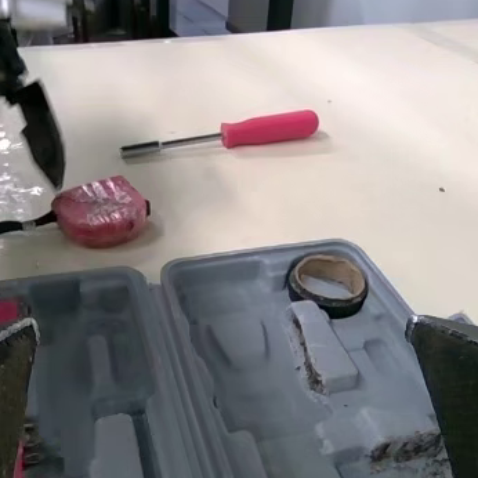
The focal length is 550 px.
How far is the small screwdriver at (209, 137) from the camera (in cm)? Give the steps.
True span ≈ 16.9 cm
Opposite edges: (120, 150), (318, 122)
Apparent span = √((318 − 120)² + (150 − 122)²) = 200 px
Distance from the camera = focal length × true span ÷ apparent span = 550 × 16.9 ÷ 200 = 46.5 cm
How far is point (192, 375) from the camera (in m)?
0.243
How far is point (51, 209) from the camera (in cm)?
35.6
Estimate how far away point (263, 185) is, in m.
0.418
